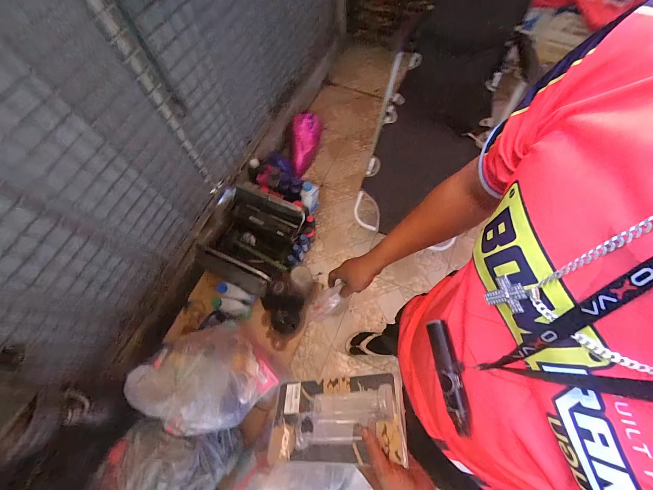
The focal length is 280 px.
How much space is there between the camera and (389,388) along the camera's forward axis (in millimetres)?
485

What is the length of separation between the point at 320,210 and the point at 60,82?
1.124 m

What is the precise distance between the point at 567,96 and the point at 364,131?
178.1 centimetres

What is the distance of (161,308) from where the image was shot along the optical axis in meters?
1.217

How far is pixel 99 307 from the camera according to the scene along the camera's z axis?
99.5cm

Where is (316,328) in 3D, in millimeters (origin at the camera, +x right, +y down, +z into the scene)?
(-45, 402, 1357)

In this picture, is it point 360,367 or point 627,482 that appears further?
point 360,367

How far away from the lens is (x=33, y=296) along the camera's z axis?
791 mm

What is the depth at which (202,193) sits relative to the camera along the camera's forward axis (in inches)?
52.75

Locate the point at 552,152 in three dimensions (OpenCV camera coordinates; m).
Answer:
(0.172, -0.070, 0.215)

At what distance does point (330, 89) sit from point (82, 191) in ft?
5.190

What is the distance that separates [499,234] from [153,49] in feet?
3.618

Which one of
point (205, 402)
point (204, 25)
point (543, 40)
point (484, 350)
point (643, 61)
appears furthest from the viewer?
point (543, 40)

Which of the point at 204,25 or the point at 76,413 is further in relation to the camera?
the point at 204,25

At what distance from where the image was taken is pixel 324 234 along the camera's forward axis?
60.82 inches

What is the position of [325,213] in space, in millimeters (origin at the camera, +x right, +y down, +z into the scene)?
(-7, -180, 1606)

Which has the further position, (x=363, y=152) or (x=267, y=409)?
(x=363, y=152)

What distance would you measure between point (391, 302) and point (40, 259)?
1293mm

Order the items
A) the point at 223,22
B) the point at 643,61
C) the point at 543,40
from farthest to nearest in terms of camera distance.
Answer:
the point at 543,40 → the point at 223,22 → the point at 643,61

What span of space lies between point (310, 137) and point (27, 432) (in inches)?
64.73

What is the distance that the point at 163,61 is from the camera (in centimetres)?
91.7

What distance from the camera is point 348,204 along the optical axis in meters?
1.632

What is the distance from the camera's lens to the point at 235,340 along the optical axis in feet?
3.288
